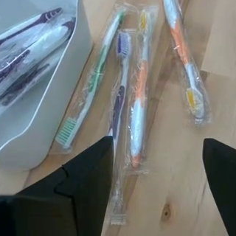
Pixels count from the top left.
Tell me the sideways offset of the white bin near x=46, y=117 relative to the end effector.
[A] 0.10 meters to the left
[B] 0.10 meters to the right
A
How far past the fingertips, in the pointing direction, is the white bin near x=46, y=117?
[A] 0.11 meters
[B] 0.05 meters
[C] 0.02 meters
A
